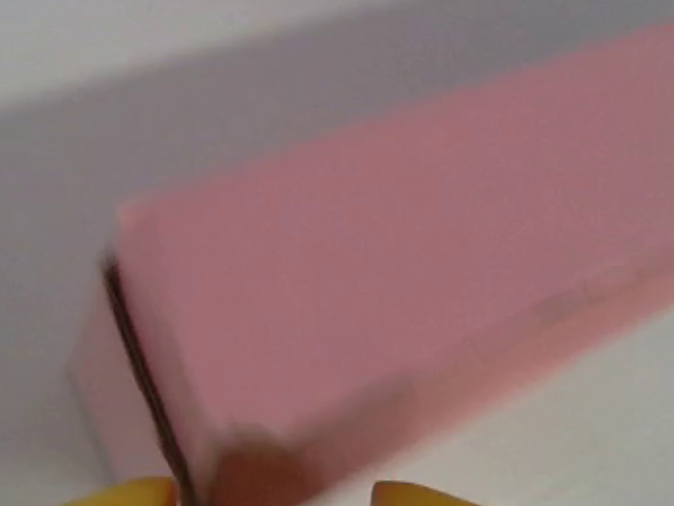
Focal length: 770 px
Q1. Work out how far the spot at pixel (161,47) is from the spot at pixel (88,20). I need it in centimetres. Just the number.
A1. 2.0

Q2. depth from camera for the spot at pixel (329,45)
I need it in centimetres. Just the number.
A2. 22.5

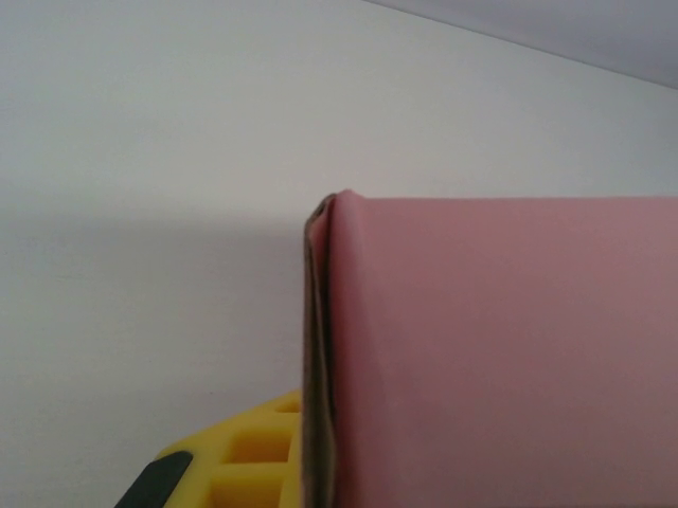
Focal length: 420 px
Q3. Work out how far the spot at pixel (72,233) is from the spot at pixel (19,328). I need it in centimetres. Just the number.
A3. 4.9

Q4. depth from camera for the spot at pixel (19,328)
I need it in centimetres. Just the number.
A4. 16.3

